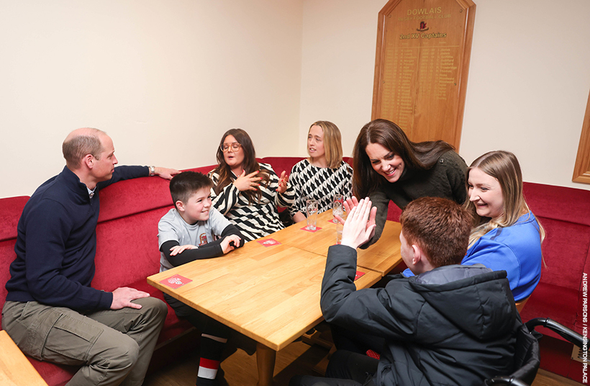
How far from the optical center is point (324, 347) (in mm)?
2430

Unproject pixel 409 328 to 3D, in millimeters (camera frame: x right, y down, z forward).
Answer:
(335, 396, 1123)

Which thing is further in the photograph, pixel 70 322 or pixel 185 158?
pixel 185 158

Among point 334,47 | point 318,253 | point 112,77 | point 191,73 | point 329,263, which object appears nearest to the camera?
point 329,263

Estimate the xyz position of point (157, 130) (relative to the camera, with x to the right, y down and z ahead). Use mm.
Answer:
(-1048, -474, 2912)

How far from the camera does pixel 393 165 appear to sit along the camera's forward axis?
210 centimetres

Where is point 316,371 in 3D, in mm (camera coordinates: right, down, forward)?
(122, 1026, 2205)

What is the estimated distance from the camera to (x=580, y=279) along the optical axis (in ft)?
8.29

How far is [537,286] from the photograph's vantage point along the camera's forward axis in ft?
8.25

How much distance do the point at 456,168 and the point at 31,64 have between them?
8.19 feet

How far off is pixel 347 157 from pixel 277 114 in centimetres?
87

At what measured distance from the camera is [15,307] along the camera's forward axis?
171 centimetres

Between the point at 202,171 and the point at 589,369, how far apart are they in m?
2.81

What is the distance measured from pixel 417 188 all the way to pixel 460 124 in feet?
4.68

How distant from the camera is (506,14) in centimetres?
303

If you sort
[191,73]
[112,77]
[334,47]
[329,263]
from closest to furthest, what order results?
[329,263] → [112,77] → [191,73] → [334,47]

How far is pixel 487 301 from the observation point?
106cm

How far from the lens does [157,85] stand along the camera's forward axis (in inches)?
113

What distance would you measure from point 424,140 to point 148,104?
7.78ft

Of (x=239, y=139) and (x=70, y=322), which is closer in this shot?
(x=70, y=322)

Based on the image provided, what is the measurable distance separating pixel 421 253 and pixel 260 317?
1.98 ft

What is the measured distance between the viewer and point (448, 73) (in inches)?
130

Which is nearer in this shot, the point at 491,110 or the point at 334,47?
the point at 491,110
